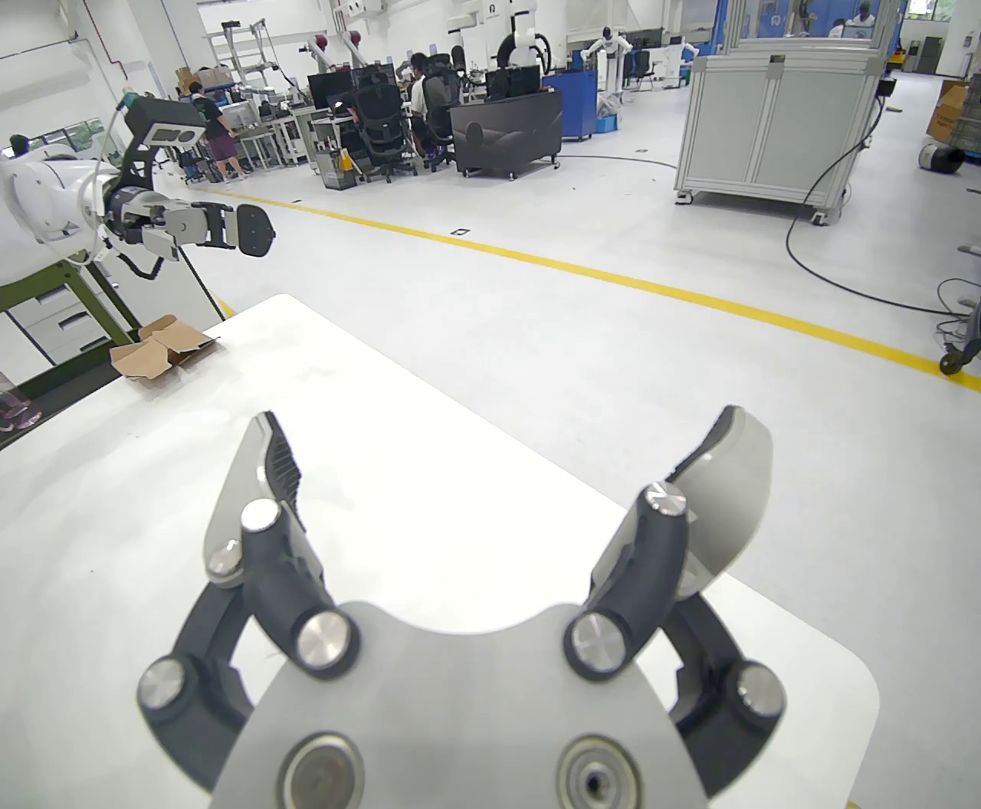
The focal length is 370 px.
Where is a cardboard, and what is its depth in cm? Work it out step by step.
Location: (168, 341)
Endpoints: (120, 373), (190, 326)
Size in the image = √((190 − 120)² + (373 − 326)²) = 84 px
True size ≈ 13.5 cm
Distance = focal length × true size / size in the image = 370 × 13.5 / 84 = 59.5 cm
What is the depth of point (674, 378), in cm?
130.1
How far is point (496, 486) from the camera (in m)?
0.37
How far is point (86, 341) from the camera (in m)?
1.20
